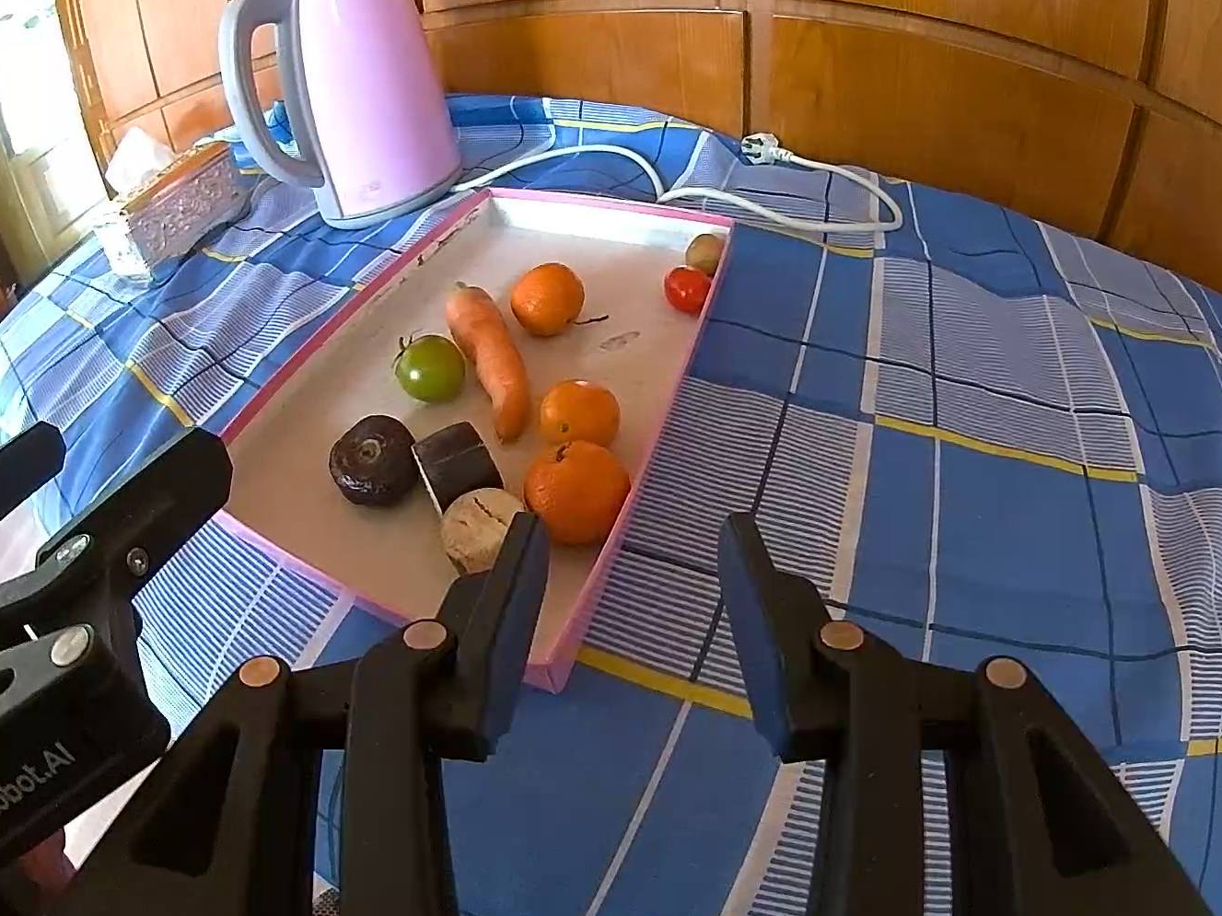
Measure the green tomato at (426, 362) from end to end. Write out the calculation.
True span ≈ 3.3 cm
Opposite edges: (415, 339), (446, 400)
Span in pixels = √((446 − 415)² + (400 − 339)²) = 68 px
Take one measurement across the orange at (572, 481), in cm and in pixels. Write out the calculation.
True span ≈ 3.7 cm
Opposite edges: (547, 448), (609, 531)
Span in pixels = √((609 − 547)² + (531 − 448)²) = 104 px
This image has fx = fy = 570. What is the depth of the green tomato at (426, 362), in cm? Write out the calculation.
Depth = focal length × true span ÷ span in pixels = 570 × 3.3 ÷ 68 = 27.7 cm
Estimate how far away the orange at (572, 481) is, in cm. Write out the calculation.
Depth = focal length × true span ÷ span in pixels = 570 × 3.7 ÷ 104 = 20.3 cm
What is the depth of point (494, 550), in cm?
18.3
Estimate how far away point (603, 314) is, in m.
0.32
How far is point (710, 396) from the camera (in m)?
0.28
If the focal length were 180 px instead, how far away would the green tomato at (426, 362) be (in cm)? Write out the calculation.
Depth = focal length × true span ÷ span in pixels = 180 × 3.3 ÷ 68 = 8.7 cm
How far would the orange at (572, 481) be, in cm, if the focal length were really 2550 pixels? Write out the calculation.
Depth = focal length × true span ÷ span in pixels = 2550 × 3.7 ÷ 104 = 90.7 cm
